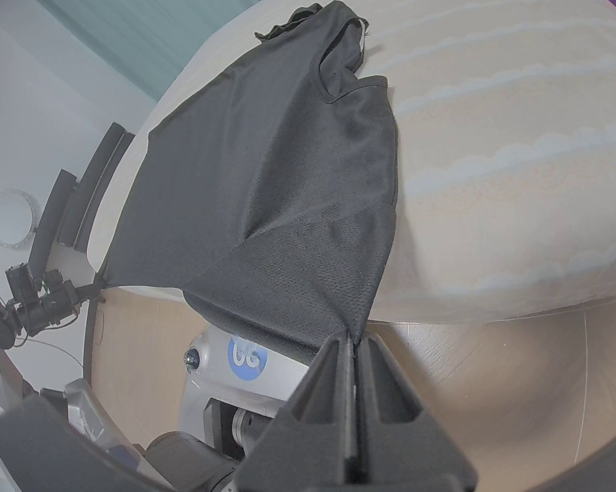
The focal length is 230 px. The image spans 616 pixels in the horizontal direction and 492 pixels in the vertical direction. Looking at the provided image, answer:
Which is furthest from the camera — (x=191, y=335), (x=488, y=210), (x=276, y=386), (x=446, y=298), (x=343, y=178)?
(x=191, y=335)

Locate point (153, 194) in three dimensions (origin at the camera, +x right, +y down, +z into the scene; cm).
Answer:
(-27.6, -8.1, 36.9)

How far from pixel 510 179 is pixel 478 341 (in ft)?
1.452

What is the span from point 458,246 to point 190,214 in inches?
11.27

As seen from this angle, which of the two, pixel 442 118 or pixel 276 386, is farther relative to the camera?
pixel 276 386

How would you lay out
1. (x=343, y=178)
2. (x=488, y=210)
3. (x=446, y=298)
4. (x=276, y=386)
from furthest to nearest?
(x=276, y=386) > (x=343, y=178) > (x=446, y=298) > (x=488, y=210)

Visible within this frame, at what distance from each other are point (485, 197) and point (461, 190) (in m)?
0.015

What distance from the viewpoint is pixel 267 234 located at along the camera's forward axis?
177 millimetres

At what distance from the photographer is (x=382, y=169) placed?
0.142m

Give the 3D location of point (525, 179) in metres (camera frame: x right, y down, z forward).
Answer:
(0.124, -0.035, 0.092)

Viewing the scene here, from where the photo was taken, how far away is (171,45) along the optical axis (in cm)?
139.9

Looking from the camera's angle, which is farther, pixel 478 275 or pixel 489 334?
pixel 489 334

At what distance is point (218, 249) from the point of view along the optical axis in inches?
8.79

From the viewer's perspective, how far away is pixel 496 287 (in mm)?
109

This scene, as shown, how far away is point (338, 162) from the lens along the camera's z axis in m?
0.167

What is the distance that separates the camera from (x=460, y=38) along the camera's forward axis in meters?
0.137

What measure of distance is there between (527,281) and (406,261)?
76 millimetres

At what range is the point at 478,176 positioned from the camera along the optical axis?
0.361 ft

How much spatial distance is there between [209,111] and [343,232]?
35.2 centimetres

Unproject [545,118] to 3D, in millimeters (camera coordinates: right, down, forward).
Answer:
(154, -80, 86)

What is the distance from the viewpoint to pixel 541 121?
88mm

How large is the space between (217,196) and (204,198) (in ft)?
0.091

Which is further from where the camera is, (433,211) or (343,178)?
(343,178)
